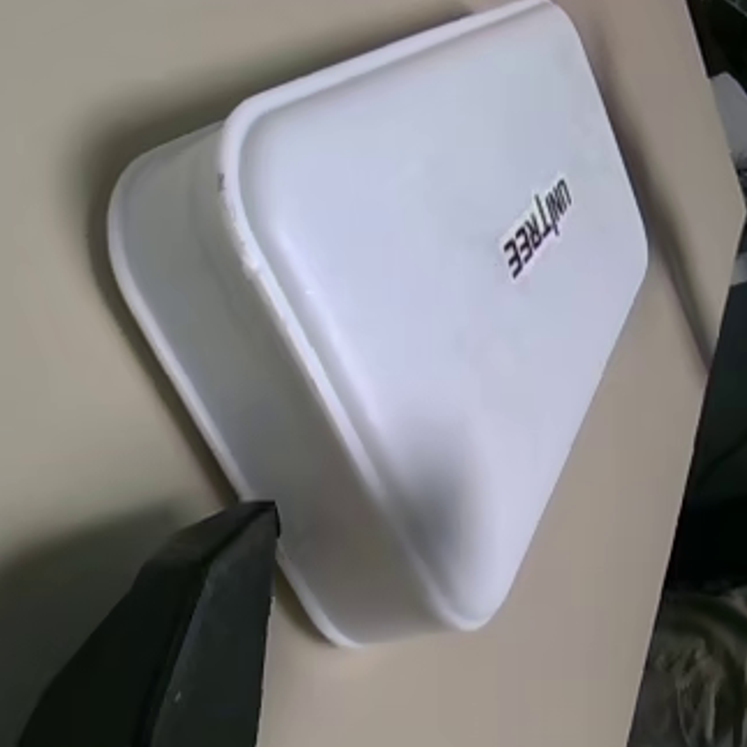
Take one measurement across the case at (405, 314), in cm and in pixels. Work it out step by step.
True size ~ 9.6 cm
Edges: (314, 72), (509, 587)
Size in pixels = sqrt((509 - 314)**2 + (587 - 72)**2) = 551 px
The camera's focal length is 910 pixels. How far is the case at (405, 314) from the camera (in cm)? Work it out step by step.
Depth = focal length * true size / size in pixels = 910 * 9.6 / 551 = 15.9 cm
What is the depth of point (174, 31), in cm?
16.5
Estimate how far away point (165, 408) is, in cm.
14.7
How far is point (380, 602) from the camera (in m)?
0.153
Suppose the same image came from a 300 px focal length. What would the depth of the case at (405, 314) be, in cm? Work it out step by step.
Depth = focal length * true size / size in pixels = 300 * 9.6 / 551 = 5.2 cm
